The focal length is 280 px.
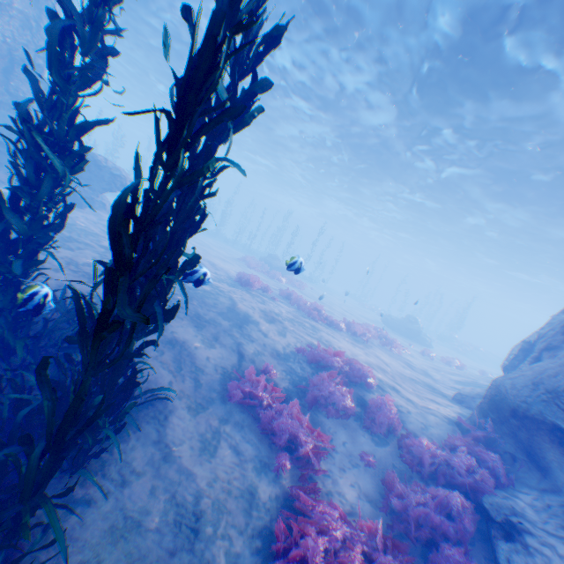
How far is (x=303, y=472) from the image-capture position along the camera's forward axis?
5.81 metres

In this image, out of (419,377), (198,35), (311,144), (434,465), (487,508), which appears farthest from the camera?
(311,144)

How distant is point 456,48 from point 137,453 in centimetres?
1653

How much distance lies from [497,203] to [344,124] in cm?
1312

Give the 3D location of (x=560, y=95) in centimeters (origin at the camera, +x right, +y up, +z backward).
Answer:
(1094, 731, -1106)

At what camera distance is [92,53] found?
381 centimetres

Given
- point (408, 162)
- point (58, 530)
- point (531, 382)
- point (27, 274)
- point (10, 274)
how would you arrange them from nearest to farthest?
point (58, 530), point (10, 274), point (27, 274), point (531, 382), point (408, 162)

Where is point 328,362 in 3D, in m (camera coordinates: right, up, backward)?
(1.58, -2.75, -9.61)

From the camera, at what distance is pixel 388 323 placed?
2836 centimetres

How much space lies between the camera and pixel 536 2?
8.58 metres

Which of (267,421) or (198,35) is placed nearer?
(267,421)

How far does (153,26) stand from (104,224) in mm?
15537

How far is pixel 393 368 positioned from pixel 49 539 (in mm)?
11942

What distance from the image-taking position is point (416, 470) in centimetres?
659

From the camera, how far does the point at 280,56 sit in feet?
53.9

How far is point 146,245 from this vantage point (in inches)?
100

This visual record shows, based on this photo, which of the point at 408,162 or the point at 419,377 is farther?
the point at 408,162

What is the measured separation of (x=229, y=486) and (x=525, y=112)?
58.6ft

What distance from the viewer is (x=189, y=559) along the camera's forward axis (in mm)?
3730

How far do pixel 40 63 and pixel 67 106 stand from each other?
16.0 meters

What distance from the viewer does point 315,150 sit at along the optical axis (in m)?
27.7

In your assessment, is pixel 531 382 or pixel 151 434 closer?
pixel 151 434

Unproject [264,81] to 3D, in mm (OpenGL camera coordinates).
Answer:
(-209, 2441, -3434)
